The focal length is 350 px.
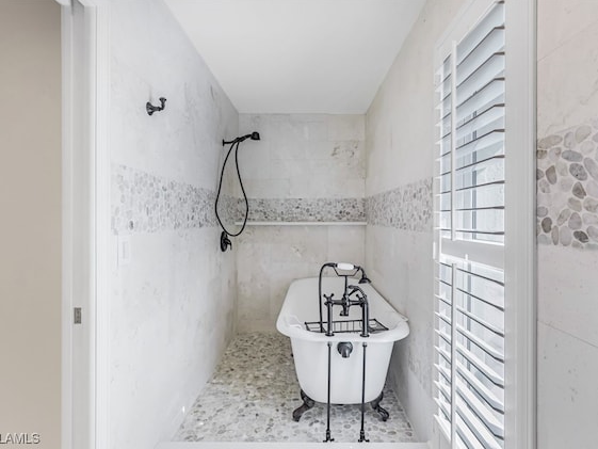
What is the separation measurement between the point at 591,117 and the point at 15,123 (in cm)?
191

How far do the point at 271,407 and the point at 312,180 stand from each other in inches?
89.9

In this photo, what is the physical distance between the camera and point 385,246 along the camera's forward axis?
110 inches

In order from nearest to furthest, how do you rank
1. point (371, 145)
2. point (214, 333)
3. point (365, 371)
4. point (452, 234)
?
point (452, 234), point (365, 371), point (214, 333), point (371, 145)

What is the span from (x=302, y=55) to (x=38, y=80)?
1581mm

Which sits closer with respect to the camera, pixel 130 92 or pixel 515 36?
pixel 515 36

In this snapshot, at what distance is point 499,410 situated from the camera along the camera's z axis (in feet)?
3.35

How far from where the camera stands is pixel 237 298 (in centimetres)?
371

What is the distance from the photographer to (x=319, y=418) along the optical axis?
81.0 inches

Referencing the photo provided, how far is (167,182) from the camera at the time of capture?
74.9 inches

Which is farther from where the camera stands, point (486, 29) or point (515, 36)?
point (486, 29)

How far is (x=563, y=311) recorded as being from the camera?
2.57 ft

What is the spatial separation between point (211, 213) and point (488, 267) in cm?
214

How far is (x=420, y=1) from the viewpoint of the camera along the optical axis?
5.83 feet

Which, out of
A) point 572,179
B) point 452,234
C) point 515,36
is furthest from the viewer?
point 452,234

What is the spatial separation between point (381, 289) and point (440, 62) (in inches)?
74.3

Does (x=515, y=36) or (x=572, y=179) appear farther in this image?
(x=515, y=36)

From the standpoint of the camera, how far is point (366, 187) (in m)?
3.70

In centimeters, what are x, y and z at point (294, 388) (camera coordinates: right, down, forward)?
(-3, 114, 241)

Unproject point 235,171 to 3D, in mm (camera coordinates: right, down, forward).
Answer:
(-666, -558, 3649)

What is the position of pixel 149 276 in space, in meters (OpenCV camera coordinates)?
(-0.72, 0.25, 1.69)

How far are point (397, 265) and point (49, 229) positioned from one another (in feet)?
6.39

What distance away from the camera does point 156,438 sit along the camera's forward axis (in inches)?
69.4
